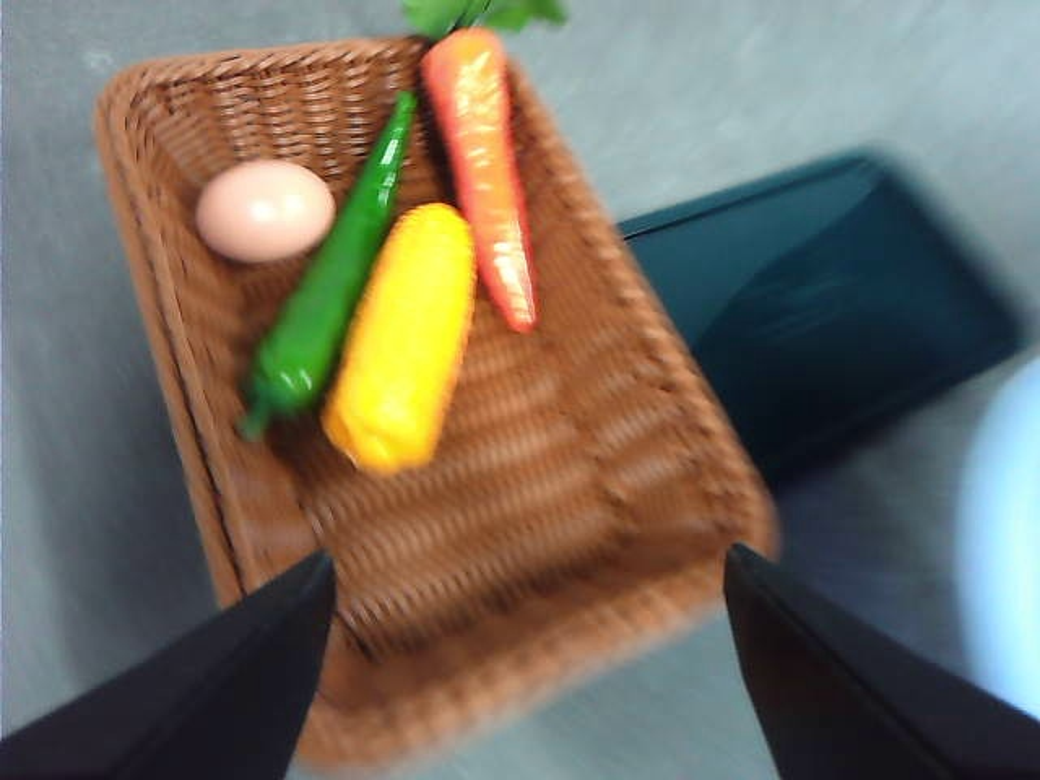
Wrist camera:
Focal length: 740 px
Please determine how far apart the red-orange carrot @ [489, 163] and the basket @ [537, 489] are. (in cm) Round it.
Just about 16cm.
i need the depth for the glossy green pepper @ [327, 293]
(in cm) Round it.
Approximately 32cm.
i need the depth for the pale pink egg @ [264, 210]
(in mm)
About 325mm from the camera.
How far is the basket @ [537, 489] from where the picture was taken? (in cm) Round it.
About 33cm from the camera.
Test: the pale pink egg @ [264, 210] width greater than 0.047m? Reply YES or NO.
YES.
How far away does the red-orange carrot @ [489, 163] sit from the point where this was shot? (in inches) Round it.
Close to 14in.
